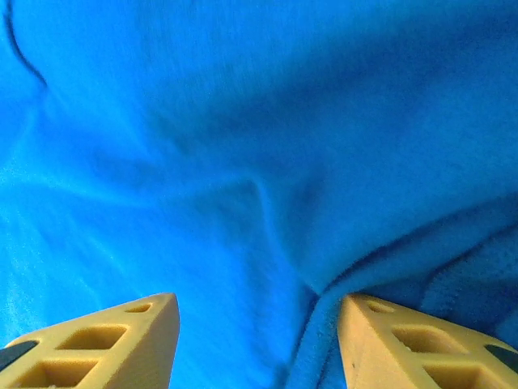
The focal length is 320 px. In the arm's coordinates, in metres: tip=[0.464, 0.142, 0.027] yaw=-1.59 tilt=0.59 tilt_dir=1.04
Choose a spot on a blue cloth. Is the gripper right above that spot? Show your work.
Blue cloth: at (261, 161)
Going straight down, the gripper lands at: (277, 290)
Gap right in the picture ≈ -0.007 m
Gap up in the picture ≈ 0.041 m
Picture right, in the arm's axes = (cos(yaw), sin(yaw)) = (cos(-1.59), sin(-1.59)) = (-0.019, -1.000)
Picture up, in the arm's axes = (-sin(yaw), cos(yaw)) = (1.000, -0.019)
Move = gap right * picture right + gap up * picture up = -0.007 * (-0.019, -1.000) + 0.041 * (1.000, -0.019) = (0.041, 0.006) m
New position = tip + move = (0.464, 0.142) + (0.041, 0.006) = (0.505, 0.148) m
Length of the move = sqrt(0.041^2 + 0.006^2) = 0.041 m
Lined up (within 0.02 m)? 0.041 >= 0.02, so no
